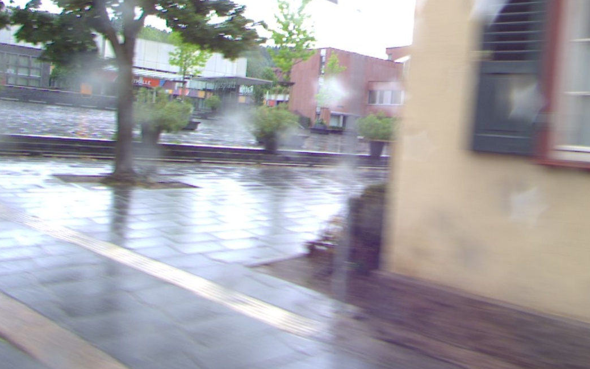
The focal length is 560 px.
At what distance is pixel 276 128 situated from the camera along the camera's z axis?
1818 centimetres

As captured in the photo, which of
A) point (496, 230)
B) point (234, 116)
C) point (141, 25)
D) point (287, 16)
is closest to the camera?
point (496, 230)

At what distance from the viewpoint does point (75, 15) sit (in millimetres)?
10432

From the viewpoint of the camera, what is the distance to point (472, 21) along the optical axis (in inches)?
138

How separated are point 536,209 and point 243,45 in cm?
813

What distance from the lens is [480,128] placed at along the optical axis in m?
3.49

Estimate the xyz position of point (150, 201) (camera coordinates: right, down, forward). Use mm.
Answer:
(-2114, 228, 8725)

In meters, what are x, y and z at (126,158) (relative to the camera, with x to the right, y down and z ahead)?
(-2.99, -0.47, 10.50)

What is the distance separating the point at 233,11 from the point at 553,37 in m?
8.86

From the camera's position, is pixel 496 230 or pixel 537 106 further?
pixel 496 230

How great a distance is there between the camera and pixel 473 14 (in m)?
3.50

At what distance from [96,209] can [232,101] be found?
189ft

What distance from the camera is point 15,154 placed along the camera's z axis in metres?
13.6

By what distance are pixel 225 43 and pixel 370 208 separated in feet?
21.0

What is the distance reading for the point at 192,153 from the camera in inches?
648

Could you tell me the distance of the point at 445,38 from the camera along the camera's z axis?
3668 millimetres

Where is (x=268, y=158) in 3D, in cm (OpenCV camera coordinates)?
(-78, -82, 1799)

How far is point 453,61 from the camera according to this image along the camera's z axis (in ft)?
12.0

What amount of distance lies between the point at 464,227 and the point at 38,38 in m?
8.29

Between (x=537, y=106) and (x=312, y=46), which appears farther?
(x=312, y=46)

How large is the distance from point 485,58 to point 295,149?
18.6 metres

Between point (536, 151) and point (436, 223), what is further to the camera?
point (436, 223)

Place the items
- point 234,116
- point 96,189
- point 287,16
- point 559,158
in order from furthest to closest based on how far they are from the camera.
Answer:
1. point 234,116
2. point 287,16
3. point 96,189
4. point 559,158
